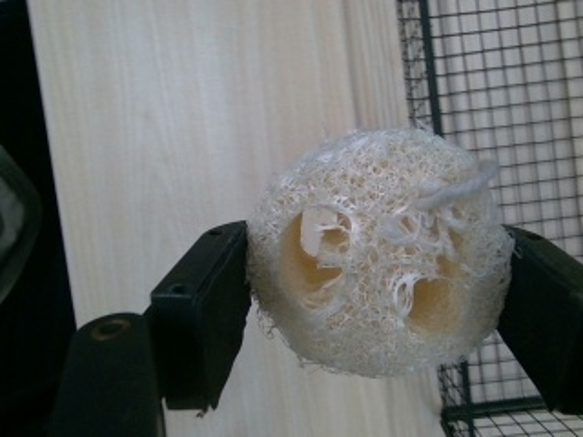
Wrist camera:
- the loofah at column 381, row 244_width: 2.1 inches
